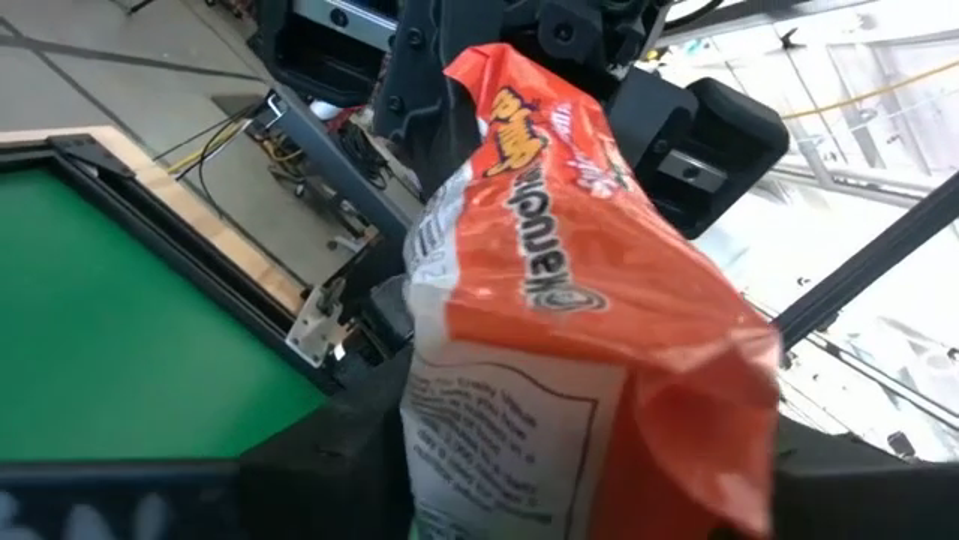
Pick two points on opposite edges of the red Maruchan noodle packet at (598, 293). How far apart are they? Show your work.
True size ≈ 4.3 cm
Endpoints: (408, 290), (740, 296)
Size in pixels = sqrt((740 - 408)^2 + (296 - 290)^2) = 332 px
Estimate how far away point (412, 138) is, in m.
0.163
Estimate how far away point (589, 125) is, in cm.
8.5
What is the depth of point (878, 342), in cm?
295.4
